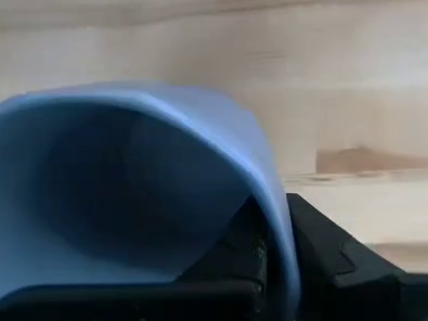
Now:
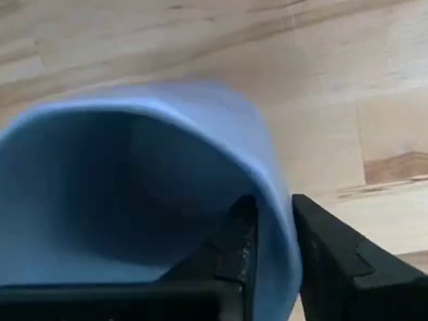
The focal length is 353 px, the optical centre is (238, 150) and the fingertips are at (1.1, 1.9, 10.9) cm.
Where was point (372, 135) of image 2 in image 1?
[327, 125]
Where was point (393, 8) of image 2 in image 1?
[367, 5]
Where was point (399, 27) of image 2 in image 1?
[369, 25]
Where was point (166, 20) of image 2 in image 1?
out of view
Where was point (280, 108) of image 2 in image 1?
[243, 87]
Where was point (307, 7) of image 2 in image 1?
out of view
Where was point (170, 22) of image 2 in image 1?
out of view
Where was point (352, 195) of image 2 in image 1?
[301, 182]
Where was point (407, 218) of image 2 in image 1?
[351, 211]
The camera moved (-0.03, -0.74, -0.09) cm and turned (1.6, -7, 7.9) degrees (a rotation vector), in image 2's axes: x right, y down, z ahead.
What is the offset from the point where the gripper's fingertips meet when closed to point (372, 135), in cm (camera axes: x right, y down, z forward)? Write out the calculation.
In image 1: (327, 125)
Lens distortion: small
Without the rotation = (327, 125) rotated by (-1.6, 7, -7.9) degrees = (370, 119)
Disparity in y = 119 - 135 = -16 px
Pixels from centre = 119 - 150 = -31 px
Depth = (focal length × move down - pixels from centre × move ahead) / disparity = (353 × (-0.74) - (-31) × (-0.09)) / (-16) = (-261.22 - 2.79) / (-16) = -264.01 / (-16) = 16.5 cm
Right of the camera = (x - centre x) × depth / focal length = (372 - 238) × 16.5 / 353 = 6.3 cm
Down from the camera = (y - centre y) × depth / focal length = (135 - 150) × 16.5 / 353 = -0.7 cm
From the fingertips = (right, down, depth) - fingertips = (6.3, -0.7, 16.5) - (1.1, 1.9, 10.9) = (5.2, -2.6, 5.6) cm
Would closing now pinch that exact spot? no
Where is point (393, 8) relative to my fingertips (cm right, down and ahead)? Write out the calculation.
In image 1: (367, 5)
Lens distortion: small
Without the rotation = (367, 5) rotated by (-1.6, 7, -7.9) degrees = (394, -11)
Disparity in y = -11 - 8 = -19 px
Pixels from centre = -11 - 150 = -161 px
Depth = (focal length × move down - pixels from centre × move ahead) / disparity = (353 × (-0.74) - (-161) × (-0.09)) / (-19) = (-261.22 - 14.49) / (-19) = -275.71 / (-19) = 14.5 cm
Right of the camera = (x - centre x) × depth / focal length = (393 - 238) × 14.5 / 353 = 6.4 cm
Down from the camera = (y - centre y) × depth / focal length = (8 - 150) × 14.5 / 353 = -5.8 cm
From the fingertips = (right, down, depth) - fingertips = (6.4, -5.8, 14.5) - (1.1, 1.9, 10.9) = (5.3, -7.7, 3.6) cm
Would closing now pinch that exact spot? no
